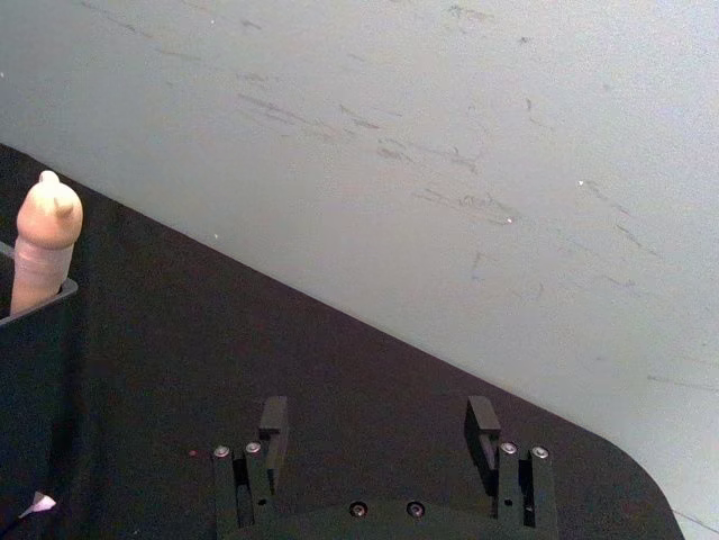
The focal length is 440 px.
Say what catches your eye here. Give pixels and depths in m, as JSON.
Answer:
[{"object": "spoon handle", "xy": [44, 235], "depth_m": 0.138}]

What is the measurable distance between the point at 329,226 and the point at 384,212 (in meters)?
0.06

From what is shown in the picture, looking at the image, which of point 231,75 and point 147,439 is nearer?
point 147,439

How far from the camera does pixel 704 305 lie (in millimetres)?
363

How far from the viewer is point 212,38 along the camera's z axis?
39.6 cm

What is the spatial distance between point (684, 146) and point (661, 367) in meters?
0.19

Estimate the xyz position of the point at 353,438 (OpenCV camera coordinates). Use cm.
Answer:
(-0.3, 11.9, 31.4)

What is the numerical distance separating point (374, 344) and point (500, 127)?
219mm

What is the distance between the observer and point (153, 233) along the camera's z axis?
446 mm

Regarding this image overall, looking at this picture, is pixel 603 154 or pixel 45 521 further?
pixel 603 154

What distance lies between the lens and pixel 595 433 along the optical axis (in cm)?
41.8

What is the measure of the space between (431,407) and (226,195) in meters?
0.28

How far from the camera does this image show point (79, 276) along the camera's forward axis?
0.35 m

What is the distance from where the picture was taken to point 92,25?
424 mm

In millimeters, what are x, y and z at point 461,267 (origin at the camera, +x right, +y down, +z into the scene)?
(96, -3, 408)

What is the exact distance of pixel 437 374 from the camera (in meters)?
0.41

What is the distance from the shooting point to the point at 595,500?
1.131ft

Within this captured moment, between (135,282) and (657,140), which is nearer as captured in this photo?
(657,140)
